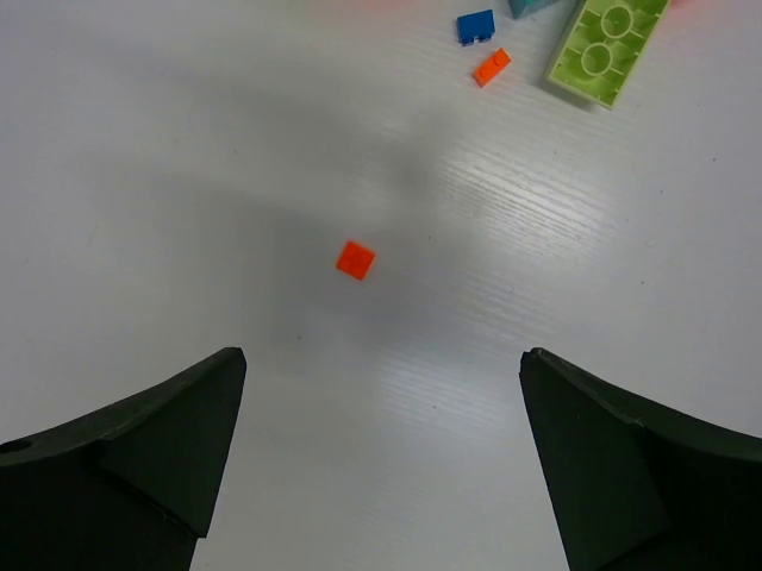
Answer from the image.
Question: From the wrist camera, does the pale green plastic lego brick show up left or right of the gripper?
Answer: right

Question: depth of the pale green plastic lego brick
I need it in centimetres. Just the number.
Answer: 19.2

